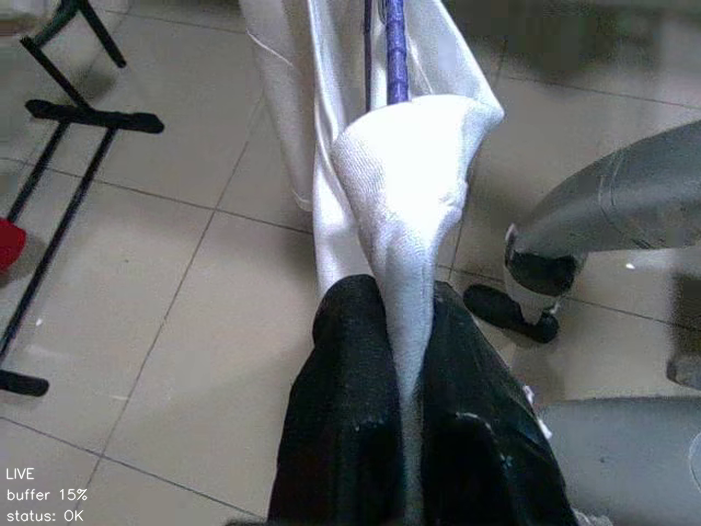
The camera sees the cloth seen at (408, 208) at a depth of 0.066 metres.
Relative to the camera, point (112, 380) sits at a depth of 0.902 metres.
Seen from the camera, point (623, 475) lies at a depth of 0.276 metres.
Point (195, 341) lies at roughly 0.912 metres from the camera.
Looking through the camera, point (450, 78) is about 0.133 metres away.
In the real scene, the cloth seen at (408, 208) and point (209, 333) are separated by 0.915 metres, point to point.
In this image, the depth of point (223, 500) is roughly 0.825 metres.
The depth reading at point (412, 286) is 0.065 metres.
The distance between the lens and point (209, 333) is 0.916 metres.
